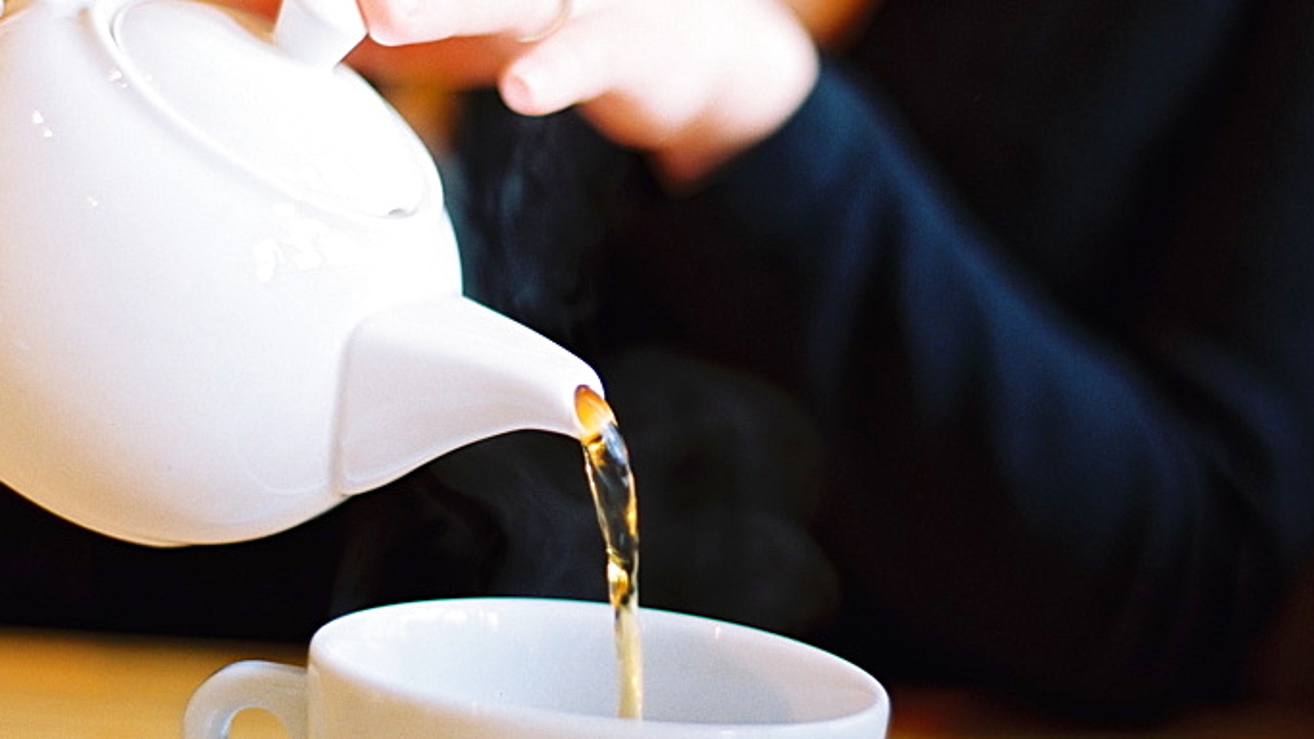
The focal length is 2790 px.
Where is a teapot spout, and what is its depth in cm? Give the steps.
Pixel: (447, 387)
Endpoints: (339, 412), (580, 360)
Span in pixels = √((580 − 339)² + (412 − 360)²) = 247 px
True span ≈ 4.6 cm
Distance = focal length × true span ÷ span in pixels = 2790 × 4.6 ÷ 247 = 52.0 cm
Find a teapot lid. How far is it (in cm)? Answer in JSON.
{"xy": [272, 93], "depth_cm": 51.7}
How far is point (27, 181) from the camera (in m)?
0.507
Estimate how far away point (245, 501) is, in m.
0.532
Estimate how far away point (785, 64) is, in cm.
78.7
